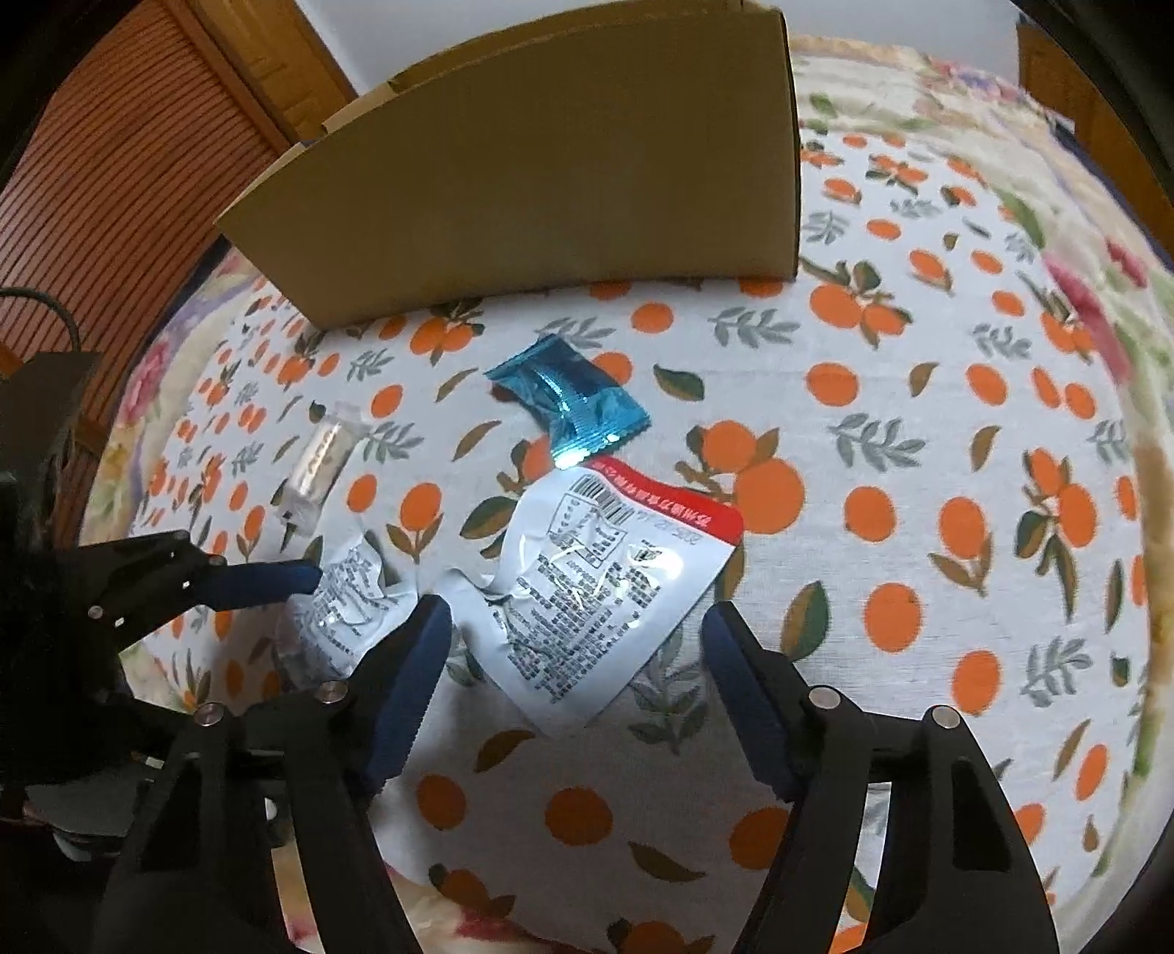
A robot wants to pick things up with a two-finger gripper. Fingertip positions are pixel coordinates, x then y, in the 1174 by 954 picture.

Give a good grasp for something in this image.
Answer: [[301, 445], [364, 475]]

